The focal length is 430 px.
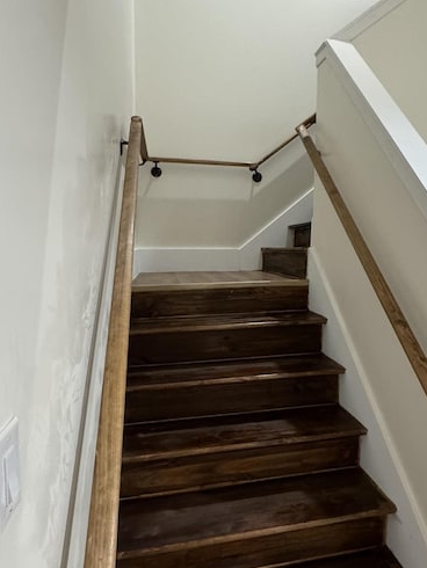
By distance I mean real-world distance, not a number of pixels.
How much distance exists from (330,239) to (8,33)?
174 cm

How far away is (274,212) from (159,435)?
219 centimetres

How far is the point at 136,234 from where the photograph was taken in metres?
3.32

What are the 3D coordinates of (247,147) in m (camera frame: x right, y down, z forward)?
(0.28, -1.06, 3.38)

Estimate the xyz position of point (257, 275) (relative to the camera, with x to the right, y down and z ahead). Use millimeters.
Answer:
(310, -56, 2926)

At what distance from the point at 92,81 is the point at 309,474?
1.65 meters

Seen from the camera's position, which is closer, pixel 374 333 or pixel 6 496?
pixel 6 496

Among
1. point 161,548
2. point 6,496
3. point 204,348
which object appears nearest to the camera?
point 6,496

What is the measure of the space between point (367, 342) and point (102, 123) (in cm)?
136

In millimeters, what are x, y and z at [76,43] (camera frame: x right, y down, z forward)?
(-347, -619, 1166)

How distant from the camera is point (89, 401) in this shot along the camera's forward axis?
1293mm

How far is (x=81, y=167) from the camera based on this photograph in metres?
1.23

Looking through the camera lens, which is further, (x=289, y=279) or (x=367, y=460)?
(x=289, y=279)

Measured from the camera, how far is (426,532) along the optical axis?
138 centimetres

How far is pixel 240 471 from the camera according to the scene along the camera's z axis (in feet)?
5.46

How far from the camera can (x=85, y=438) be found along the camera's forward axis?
1.20m

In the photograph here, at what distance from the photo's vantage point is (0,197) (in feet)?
1.99

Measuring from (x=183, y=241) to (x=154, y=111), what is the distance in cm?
96

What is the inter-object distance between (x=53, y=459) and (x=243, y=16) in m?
3.36

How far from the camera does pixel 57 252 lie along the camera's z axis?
36.8 inches

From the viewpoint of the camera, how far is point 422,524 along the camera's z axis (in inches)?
54.8

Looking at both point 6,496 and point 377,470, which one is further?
point 377,470

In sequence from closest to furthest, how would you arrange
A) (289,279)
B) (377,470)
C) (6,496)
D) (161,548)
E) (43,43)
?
(6,496)
(43,43)
(161,548)
(377,470)
(289,279)
